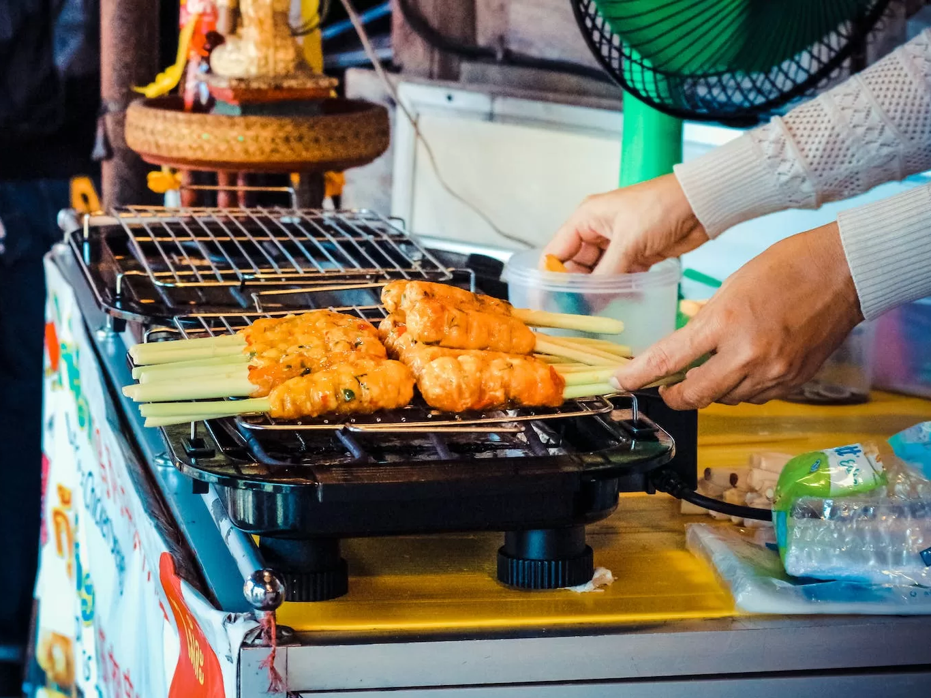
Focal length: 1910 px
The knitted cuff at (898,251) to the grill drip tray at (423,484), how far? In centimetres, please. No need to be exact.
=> ~39 centimetres
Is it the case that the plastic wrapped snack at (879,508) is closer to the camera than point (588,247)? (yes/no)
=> Yes.
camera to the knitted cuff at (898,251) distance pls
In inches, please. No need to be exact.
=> Around 51 inches.
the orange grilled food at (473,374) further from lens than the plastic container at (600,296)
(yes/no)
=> No.
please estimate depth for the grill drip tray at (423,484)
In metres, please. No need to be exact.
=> It's about 1.17 metres away.
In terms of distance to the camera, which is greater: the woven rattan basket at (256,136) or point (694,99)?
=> I think the woven rattan basket at (256,136).
